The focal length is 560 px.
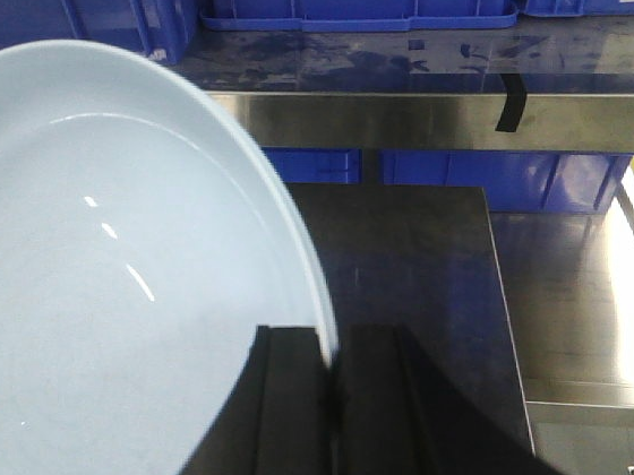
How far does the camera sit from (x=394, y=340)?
0.352 ft

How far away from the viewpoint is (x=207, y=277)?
163 mm

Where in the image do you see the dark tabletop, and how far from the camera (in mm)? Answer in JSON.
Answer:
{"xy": [409, 255], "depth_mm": 489}

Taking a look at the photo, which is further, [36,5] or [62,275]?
[36,5]

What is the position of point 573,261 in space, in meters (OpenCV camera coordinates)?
(0.473, 0.045, 1.037)

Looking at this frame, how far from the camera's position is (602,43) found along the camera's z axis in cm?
55.7

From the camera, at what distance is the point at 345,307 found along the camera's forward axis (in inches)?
17.68

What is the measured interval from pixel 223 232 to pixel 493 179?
993 millimetres

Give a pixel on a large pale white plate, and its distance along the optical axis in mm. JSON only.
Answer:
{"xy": [104, 301], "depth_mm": 175}

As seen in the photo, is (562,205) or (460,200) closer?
(460,200)

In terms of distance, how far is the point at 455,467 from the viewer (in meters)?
0.073

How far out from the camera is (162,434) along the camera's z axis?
16.6cm

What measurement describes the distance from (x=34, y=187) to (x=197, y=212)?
57mm

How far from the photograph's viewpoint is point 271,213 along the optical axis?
0.453 feet

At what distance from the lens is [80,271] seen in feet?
0.584

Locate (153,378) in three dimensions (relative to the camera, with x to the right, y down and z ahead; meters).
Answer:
(-0.048, 0.041, 0.168)

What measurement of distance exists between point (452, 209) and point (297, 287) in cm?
42.0

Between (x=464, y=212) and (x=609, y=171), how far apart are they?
2.199 ft

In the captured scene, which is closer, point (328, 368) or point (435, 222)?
point (328, 368)
